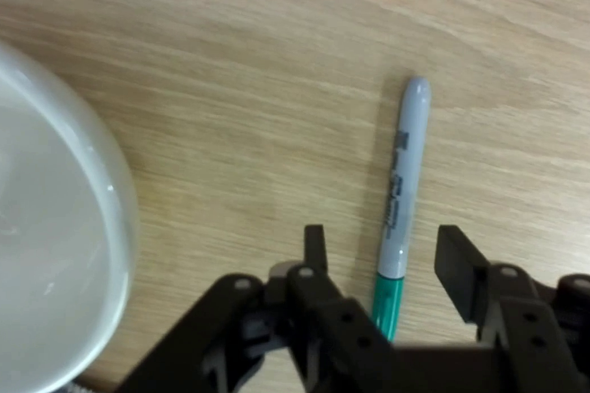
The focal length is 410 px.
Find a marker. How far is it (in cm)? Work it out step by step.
Location: (405, 186)
Edge pixels: (386, 206), (414, 210)
Apparent size = sqrt((414 - 386)^2 + (210 - 206)^2) = 28 px
Actual size: about 1.2 cm
Distance from the camera = focal length * actual size / apparent size = 410 * 1.2 / 28 = 17.6 cm
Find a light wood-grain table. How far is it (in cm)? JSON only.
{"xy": [249, 112], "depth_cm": 16.8}
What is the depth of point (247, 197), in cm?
18.1
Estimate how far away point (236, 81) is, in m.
0.164
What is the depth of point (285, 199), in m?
0.182
